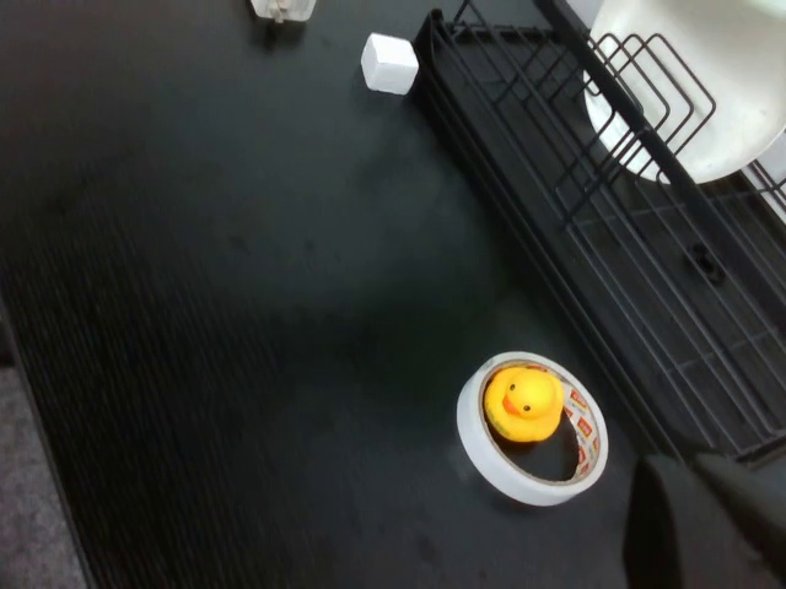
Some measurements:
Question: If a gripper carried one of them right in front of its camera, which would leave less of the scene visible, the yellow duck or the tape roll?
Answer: The tape roll

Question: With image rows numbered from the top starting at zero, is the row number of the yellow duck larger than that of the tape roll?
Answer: No

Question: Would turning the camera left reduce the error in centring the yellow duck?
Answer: No

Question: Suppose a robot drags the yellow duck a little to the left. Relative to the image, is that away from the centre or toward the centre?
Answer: Toward the centre

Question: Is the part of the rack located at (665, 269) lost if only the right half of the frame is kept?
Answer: No

